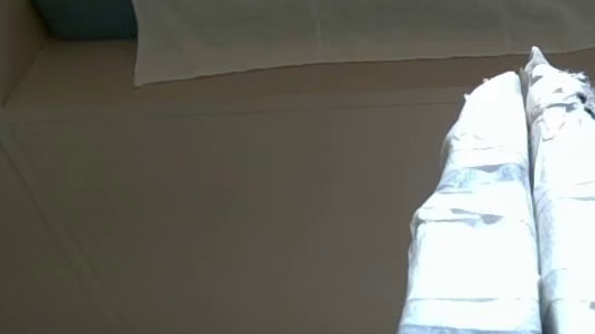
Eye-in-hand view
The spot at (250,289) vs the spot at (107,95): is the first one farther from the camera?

Yes

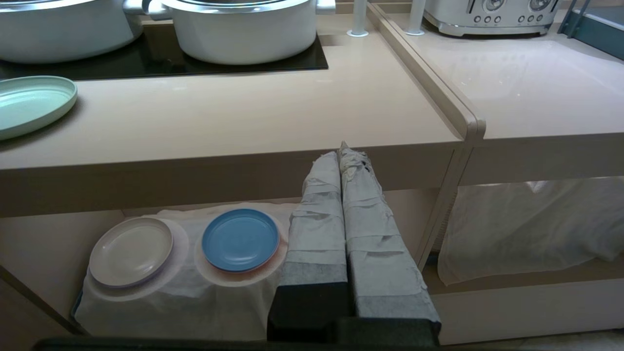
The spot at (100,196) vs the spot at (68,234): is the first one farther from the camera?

No

